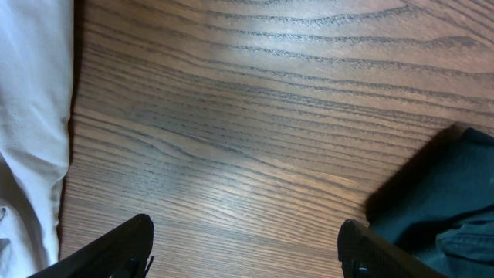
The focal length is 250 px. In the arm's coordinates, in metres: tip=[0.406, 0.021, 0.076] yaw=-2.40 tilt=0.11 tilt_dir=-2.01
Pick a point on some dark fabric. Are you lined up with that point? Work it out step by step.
Dark fabric: at (438, 225)
Going straight down, the gripper lands at: (234, 139)
Error right in the picture ≈ 0.152 m
Error up in the picture ≈ -0.066 m
Picture right, in the arm's axes = (cos(yaw), sin(yaw)) = (cos(-2.40), sin(-2.40)) = (-0.737, -0.675)
Picture up, in the arm's axes = (-sin(yaw), cos(yaw)) = (0.675, -0.737)
Move = error right × picture right + error up × picture up = 0.152 × (-0.737, -0.675) + (-0.066) × (0.675, -0.737) = (-0.157, -0.054) m
Target = tip + move = (0.406, 0.021) + (-0.157, -0.054) = (0.249, -0.033) m
Distance to move = √((-0.157)² + (-0.054)²) = 0.166 m
Lined up (within 0.02 m)? 0.166 ≥ 0.02, so no
